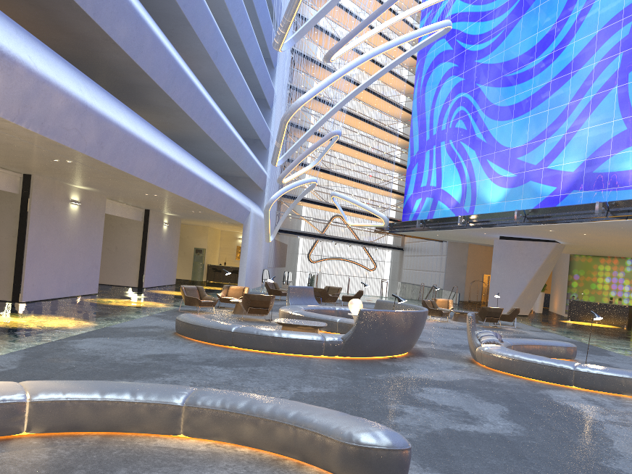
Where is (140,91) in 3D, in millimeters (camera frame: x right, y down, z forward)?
(-5607, -4648, 20892)

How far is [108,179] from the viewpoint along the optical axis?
16935 millimetres

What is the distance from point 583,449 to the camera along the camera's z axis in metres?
6.89

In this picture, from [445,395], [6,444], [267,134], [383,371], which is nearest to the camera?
[6,444]

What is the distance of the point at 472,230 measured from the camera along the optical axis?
33.5 meters

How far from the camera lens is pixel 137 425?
5.90 meters

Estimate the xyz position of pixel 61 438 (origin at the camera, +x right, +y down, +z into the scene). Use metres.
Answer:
(-2.27, 1.80, 5.70)

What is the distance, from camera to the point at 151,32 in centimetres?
1497

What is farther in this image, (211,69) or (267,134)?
(267,134)

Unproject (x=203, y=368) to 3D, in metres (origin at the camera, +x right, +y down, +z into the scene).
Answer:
(-1.73, 2.01, 9.79)

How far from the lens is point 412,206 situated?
136ft

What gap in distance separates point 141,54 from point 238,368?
8.53m

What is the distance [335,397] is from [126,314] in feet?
31.5

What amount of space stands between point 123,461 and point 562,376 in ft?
27.1

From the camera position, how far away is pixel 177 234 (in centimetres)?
3294

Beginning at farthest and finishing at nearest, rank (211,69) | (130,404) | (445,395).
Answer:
(211,69), (445,395), (130,404)

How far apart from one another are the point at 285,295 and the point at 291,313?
35.1 ft

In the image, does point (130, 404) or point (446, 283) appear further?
point (446, 283)

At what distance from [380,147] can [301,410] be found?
52.4 m

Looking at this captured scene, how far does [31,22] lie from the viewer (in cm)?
1526

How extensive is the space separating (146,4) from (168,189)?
6.02 m

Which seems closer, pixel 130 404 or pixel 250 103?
pixel 130 404

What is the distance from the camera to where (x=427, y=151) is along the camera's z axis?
131 feet
